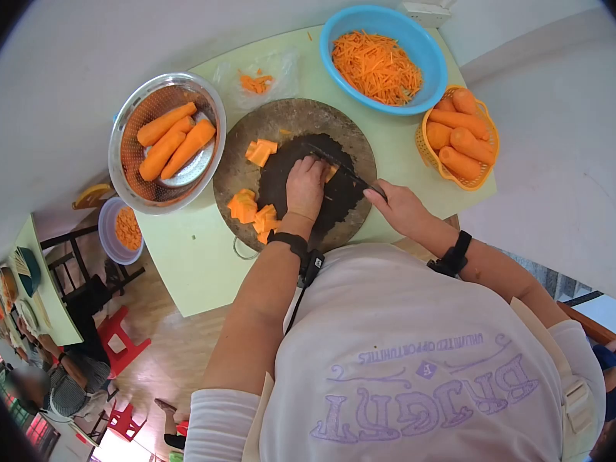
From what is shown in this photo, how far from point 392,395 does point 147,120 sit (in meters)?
0.660

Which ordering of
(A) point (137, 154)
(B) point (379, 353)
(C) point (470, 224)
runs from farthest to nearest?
1. (C) point (470, 224)
2. (A) point (137, 154)
3. (B) point (379, 353)

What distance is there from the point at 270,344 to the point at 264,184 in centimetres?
32.2

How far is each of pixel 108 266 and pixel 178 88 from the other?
1.353 m

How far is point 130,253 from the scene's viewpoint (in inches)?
35.72

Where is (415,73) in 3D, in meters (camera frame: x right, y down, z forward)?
(0.257, -0.379, 0.431)

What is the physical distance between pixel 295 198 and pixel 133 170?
1.302 feet

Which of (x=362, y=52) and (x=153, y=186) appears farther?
(x=153, y=186)

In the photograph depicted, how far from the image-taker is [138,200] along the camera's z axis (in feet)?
1.304

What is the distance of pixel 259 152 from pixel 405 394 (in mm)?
451

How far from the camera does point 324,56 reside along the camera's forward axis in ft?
1.193

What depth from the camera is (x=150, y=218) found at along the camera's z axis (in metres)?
0.503

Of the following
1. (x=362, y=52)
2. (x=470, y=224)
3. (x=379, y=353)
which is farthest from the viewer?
(x=470, y=224)

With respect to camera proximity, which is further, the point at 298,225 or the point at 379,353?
the point at 298,225

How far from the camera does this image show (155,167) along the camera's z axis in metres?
0.430

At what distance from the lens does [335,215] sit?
0.492m

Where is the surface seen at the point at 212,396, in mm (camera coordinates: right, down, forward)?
(-87, 149, 161)

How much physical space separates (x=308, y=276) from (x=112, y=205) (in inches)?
39.92

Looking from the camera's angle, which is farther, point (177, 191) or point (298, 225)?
point (177, 191)

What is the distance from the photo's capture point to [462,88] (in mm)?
389

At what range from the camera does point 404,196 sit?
367mm

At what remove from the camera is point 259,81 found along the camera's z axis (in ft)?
1.460

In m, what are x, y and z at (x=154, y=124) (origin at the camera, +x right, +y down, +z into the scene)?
(-0.350, -0.236, 0.412)
